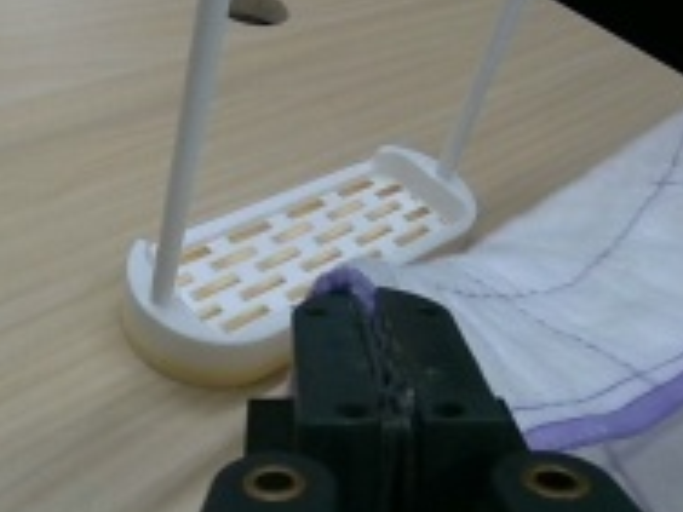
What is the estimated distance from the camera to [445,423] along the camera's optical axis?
7.5cm

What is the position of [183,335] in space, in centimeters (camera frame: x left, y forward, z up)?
(5.2, 25.8, -2.7)

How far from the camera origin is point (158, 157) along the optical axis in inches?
14.25

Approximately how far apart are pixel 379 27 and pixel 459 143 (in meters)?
0.201

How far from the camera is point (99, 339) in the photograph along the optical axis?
27.8 centimetres

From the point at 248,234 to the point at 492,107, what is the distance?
0.216 meters

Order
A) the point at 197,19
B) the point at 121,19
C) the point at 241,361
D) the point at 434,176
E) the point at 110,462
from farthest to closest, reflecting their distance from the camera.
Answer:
the point at 121,19
the point at 434,176
the point at 241,361
the point at 110,462
the point at 197,19

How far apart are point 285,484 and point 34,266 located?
0.826ft

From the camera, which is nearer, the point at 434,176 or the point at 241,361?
the point at 241,361

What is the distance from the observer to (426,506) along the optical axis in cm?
7.7

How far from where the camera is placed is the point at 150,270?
0.275 metres

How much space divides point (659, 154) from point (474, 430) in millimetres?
207

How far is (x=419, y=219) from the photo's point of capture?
358 mm

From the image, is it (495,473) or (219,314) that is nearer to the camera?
(495,473)

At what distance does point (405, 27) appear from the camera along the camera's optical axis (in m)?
0.531

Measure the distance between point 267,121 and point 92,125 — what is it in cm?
8.8

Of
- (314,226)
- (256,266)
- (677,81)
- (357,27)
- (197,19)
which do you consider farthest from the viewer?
(677,81)

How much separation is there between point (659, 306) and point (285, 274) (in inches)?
5.88

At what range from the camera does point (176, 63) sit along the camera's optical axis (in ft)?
1.401

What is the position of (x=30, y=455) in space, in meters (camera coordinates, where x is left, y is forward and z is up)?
(0.097, 0.238, -0.062)

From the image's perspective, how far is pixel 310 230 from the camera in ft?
1.095

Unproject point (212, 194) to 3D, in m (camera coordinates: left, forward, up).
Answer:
(0.058, 0.353, 0.027)
